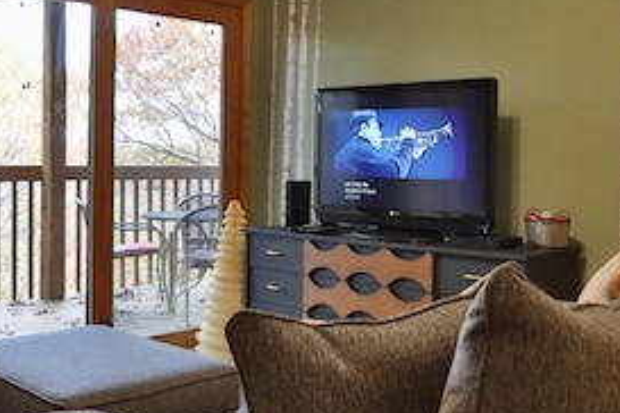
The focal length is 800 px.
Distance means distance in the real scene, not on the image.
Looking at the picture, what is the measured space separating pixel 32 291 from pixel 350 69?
6.57 feet

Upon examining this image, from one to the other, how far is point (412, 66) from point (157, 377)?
7.52ft

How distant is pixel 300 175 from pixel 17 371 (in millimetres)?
2460

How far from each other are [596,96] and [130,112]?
2418mm

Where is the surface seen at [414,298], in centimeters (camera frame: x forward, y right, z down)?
(352, 46, 40)

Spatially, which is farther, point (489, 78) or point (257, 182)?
point (257, 182)

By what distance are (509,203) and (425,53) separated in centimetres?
88

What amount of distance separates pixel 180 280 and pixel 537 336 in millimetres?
3923

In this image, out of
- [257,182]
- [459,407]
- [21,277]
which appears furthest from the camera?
[257,182]

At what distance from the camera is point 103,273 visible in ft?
14.0

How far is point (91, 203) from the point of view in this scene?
13.9ft

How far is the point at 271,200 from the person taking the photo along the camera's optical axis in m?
4.83

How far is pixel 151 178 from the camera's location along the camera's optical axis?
4490mm

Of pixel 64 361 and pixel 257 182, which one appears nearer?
pixel 64 361

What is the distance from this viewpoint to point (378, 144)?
3.90m

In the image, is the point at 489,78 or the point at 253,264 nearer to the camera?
the point at 489,78

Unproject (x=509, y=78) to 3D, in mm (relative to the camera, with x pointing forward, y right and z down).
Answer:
(3672, 934, -599)

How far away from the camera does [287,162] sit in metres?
4.73

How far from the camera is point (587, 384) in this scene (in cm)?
91

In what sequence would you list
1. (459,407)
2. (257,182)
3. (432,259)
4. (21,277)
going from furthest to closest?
(257,182), (21,277), (432,259), (459,407)

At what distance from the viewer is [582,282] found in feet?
11.4

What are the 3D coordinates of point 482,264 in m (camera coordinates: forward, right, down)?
(3.26, 0.71, 0.23)

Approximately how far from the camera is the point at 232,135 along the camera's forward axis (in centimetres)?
480
